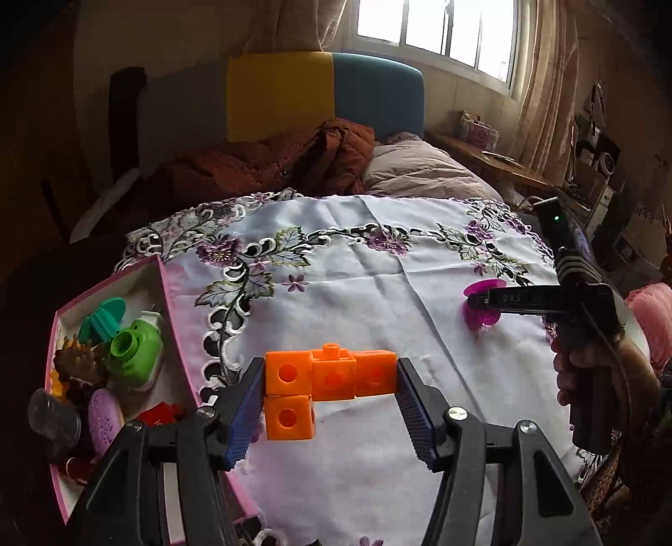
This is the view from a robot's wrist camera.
As far as I can tell, the rumpled bed seen at (412,168) is 0.60 meters from the camera.
Along the camera's viewing axis, the spot at (429,418) is 0.07 meters out.
The photo places the spot at (275,343) at a depth of 0.23 meters.
The straight-line distance between the spot at (275,343) and the rumpled bed seen at (412,168) is 0.59 meters.
From the viewpoint of this photo, the spot at (249,473) is 0.15 meters away.
